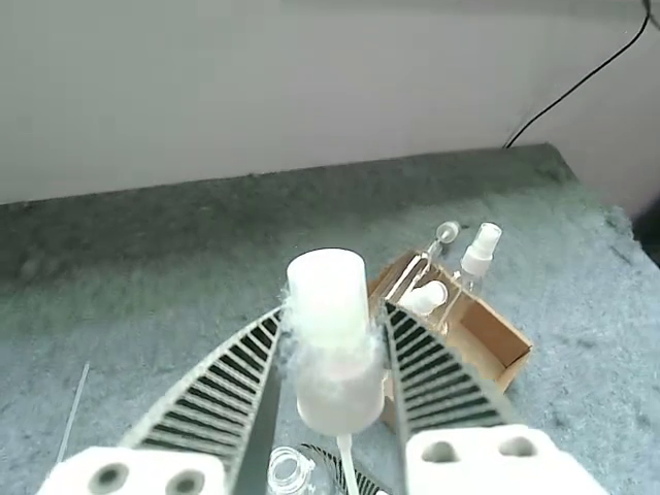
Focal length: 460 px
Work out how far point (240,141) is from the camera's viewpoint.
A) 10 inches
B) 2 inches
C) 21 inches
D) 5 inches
C
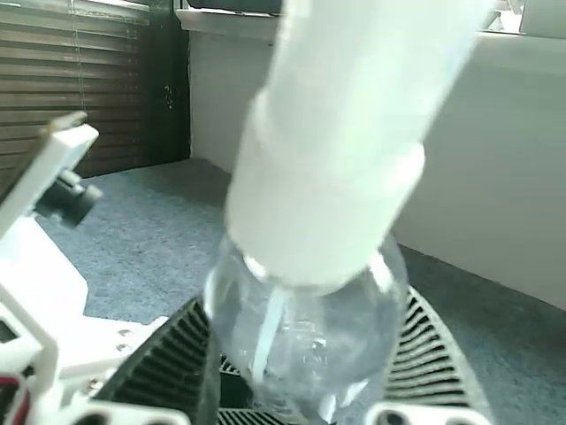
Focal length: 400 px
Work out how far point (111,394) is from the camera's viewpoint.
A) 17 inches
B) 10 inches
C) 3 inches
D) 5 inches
C
